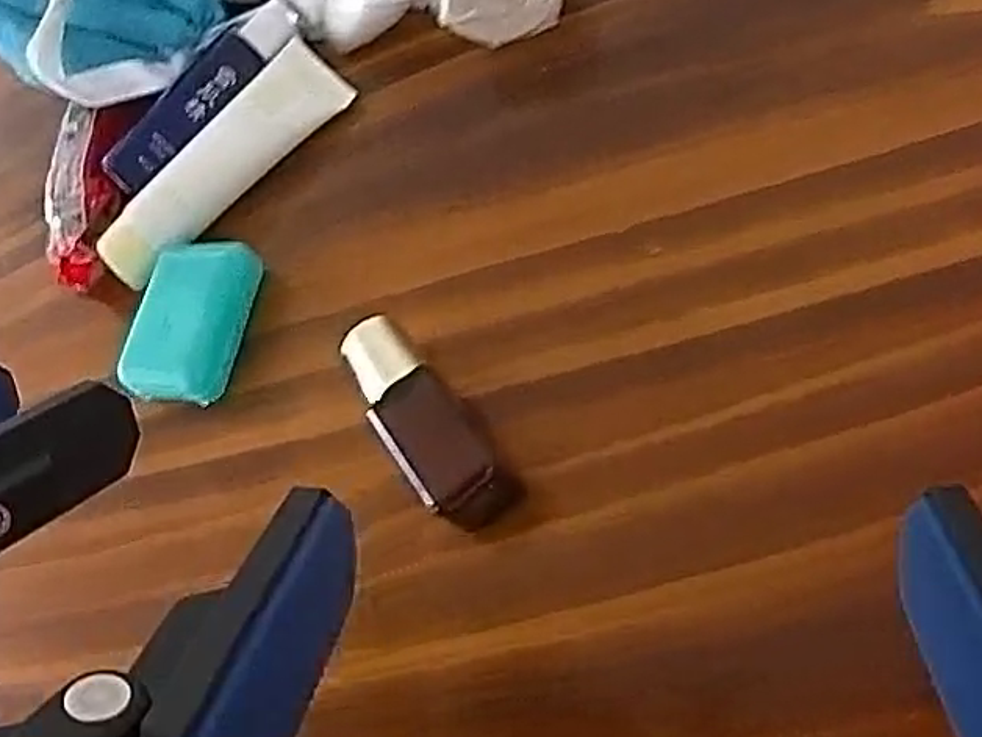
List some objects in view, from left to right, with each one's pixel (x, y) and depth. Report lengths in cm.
red package: [82, 199], 30.7 cm
teal soap box: [183, 341], 26.2 cm
white tube: [294, 93], 30.7 cm
dark red bottle: [432, 435], 21.7 cm

